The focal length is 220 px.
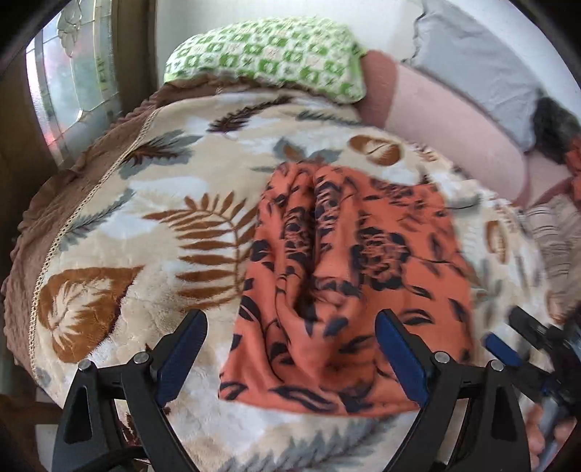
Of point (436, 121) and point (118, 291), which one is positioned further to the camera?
point (436, 121)

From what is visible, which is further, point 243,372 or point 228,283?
point 228,283

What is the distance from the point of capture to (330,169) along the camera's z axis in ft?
0.700

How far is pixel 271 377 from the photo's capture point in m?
0.129

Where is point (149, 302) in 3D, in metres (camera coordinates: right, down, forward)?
(-0.129, 0.048, 0.171)

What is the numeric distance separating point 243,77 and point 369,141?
31.4 centimetres

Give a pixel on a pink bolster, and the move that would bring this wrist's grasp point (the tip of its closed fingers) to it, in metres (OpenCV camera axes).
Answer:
(454, 120), offset (0.475, -0.408, 0.297)

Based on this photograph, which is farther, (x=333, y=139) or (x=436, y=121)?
(x=436, y=121)

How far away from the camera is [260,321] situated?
0.489ft

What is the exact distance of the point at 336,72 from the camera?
36.5 centimetres

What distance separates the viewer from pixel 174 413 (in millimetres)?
129

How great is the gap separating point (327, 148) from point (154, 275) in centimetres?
33.3

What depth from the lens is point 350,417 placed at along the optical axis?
0.491 feet

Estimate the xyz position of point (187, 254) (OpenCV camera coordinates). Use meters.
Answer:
(-0.102, 0.005, 0.205)

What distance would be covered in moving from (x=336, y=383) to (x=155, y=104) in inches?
21.33

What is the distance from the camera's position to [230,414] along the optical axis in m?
0.139

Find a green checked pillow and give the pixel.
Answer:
[269,55]

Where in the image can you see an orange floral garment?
(349, 261)

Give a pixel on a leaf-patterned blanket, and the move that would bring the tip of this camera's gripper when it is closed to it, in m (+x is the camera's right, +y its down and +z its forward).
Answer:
(145, 218), offset (-0.168, -0.071, 0.088)

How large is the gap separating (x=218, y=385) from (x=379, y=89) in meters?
0.678

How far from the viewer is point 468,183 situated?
1.454ft
